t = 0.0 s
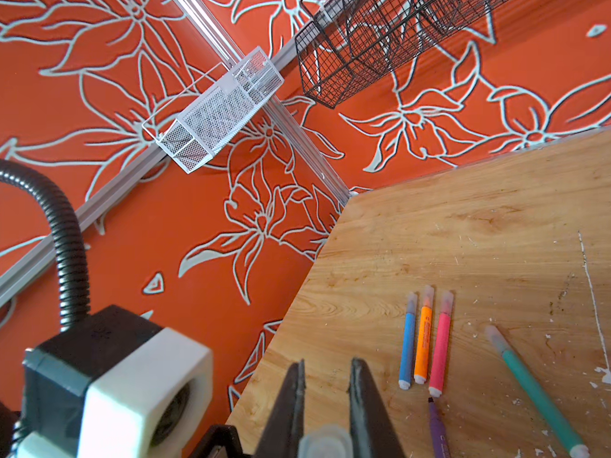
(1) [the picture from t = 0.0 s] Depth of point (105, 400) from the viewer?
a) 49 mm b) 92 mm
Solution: b
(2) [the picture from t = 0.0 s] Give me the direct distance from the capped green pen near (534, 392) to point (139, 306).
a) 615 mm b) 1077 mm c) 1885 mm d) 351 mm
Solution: a
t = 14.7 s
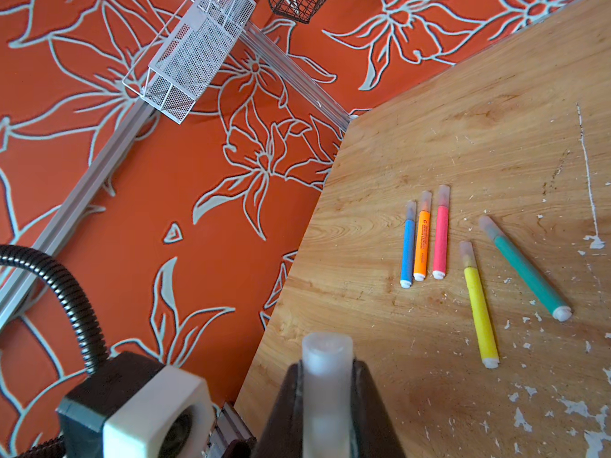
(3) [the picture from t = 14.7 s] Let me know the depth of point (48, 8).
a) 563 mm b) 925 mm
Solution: a
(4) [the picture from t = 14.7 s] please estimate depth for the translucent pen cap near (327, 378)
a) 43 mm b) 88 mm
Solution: b
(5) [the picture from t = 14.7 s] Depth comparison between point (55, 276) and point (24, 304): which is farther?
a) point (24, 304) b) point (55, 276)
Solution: a
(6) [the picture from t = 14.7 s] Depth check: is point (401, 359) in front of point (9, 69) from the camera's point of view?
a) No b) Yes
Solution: b
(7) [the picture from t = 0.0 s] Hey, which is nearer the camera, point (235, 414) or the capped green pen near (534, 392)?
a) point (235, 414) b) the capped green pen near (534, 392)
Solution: b
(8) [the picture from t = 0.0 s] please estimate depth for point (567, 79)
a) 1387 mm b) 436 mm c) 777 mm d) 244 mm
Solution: b
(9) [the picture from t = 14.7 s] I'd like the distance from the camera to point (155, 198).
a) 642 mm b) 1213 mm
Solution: a
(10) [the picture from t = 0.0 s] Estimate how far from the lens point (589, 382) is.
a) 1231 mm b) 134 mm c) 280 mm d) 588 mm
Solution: c
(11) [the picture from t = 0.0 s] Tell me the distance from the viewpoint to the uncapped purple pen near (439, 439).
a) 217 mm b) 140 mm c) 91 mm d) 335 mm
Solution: d
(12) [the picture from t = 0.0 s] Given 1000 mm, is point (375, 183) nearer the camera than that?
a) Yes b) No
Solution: a
